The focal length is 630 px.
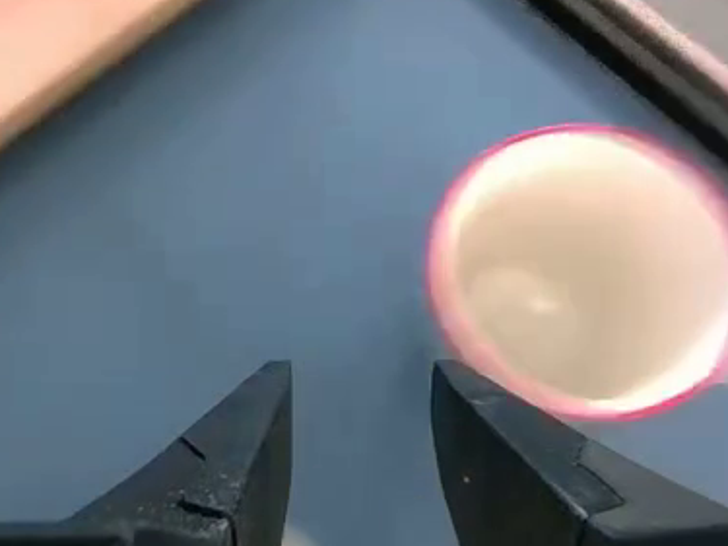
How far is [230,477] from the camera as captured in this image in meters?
0.06

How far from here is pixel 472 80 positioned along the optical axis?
339 millimetres

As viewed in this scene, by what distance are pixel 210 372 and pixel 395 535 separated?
10.9cm

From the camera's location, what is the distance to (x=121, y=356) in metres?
0.29

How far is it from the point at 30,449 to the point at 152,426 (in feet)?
0.19

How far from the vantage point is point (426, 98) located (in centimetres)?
33.5

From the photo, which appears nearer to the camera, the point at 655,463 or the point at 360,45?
the point at 655,463

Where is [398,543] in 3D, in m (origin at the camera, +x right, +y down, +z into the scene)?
(0.014, 0.114, 0.262)

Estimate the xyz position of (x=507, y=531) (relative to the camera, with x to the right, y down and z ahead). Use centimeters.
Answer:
(1.7, 3.1, 7.4)

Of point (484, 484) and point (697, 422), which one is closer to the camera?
point (484, 484)

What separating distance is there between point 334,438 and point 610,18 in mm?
254

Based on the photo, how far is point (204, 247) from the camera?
0.31 metres

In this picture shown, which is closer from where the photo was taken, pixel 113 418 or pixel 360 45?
pixel 113 418

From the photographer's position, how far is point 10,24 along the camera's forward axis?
0.30 meters

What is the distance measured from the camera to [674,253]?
0.671 feet

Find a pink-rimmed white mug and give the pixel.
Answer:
[593,300]

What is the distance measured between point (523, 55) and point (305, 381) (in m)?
0.21

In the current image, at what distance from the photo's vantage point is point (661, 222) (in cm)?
20.7
